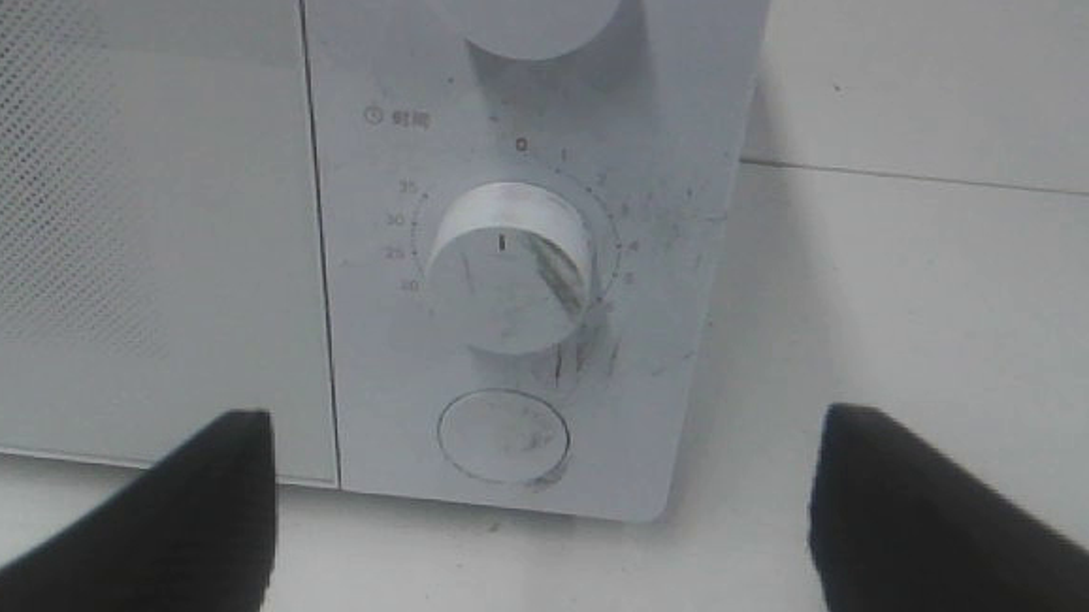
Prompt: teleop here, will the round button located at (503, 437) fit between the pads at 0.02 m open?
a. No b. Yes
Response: a.

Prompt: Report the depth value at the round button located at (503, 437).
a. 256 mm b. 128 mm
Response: a.

